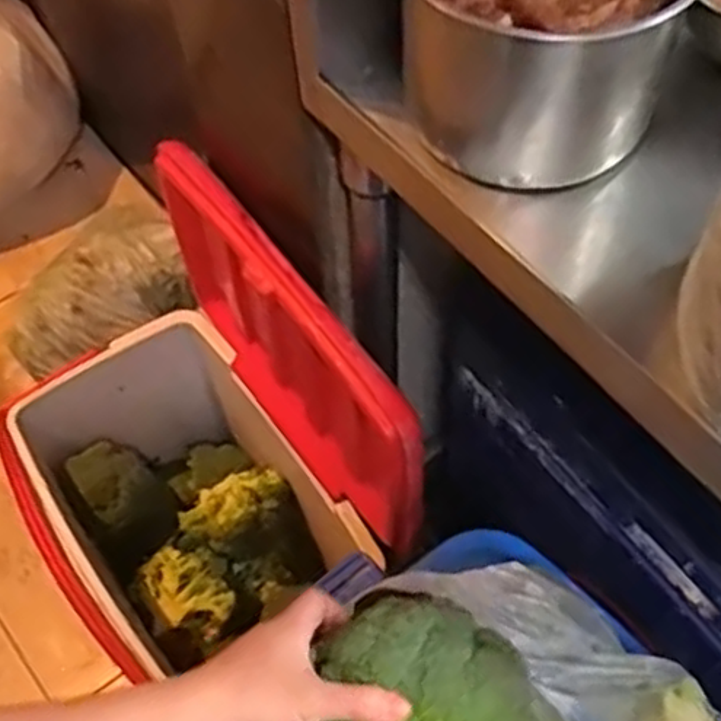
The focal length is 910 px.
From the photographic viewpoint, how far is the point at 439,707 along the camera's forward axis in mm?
455

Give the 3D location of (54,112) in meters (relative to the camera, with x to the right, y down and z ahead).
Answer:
(-0.524, -0.412, 1.664)

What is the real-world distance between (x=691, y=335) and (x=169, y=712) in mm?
326

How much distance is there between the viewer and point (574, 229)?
2.042 feet

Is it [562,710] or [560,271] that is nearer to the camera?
[562,710]

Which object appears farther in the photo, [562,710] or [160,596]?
[160,596]

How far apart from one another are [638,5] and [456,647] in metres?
0.362

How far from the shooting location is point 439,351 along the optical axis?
104.6 centimetres

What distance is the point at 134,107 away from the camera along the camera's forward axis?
172.5 cm

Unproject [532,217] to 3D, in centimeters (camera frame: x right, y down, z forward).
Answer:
(11.2, -8.9, 61.2)

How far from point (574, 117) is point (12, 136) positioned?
1.217m

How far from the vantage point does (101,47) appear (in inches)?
66.10

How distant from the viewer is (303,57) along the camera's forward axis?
2.064ft

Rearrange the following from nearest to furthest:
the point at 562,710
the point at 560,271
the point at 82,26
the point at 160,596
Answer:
1. the point at 562,710
2. the point at 560,271
3. the point at 160,596
4. the point at 82,26

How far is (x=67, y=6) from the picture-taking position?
1663 millimetres

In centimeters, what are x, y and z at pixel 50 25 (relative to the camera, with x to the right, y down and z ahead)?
(-53.0, -55.9, 168.4)

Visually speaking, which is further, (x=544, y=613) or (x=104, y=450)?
(x=104, y=450)

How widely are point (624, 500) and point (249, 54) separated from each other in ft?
3.670

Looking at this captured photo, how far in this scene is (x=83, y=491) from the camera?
113.1 centimetres

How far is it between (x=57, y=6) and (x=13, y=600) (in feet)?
3.291

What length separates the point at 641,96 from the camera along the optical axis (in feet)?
1.881

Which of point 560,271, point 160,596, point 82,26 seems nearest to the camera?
point 560,271

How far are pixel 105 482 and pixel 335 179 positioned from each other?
583mm
